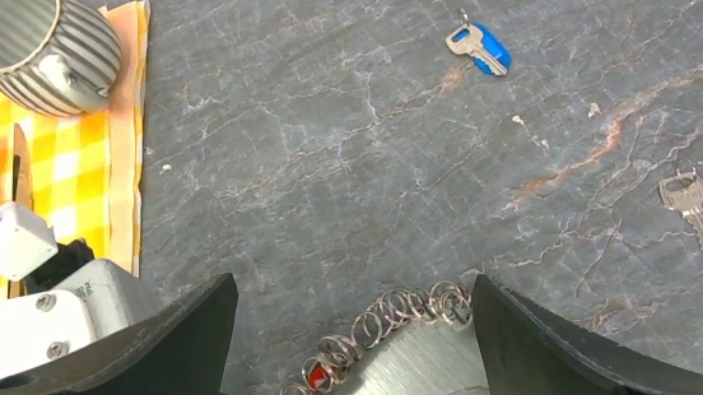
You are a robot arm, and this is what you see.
Query: If the camera pans right, will the plain silver key at pixel (x=683, y=193) drift toward the middle of the frame?
Result: Yes
Query: Swiping the plain silver key at pixel (x=683, y=193) toward the gripper: left or right, from the camera's view?
Result: Left
